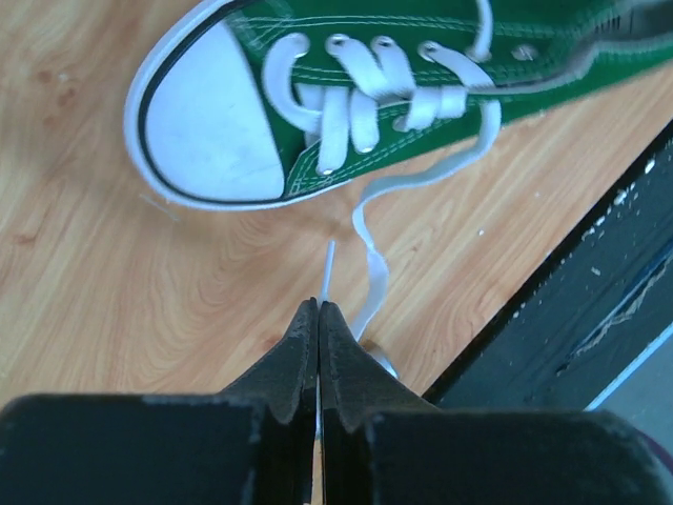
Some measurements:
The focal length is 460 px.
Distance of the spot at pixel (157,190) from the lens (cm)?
21.1 cm.
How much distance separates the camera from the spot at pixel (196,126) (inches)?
7.1 in.
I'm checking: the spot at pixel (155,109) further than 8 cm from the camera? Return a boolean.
True
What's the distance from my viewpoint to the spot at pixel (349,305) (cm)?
27.3 cm.
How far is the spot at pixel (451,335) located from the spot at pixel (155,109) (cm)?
22.1 cm.
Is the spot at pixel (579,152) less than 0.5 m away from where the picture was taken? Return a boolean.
True
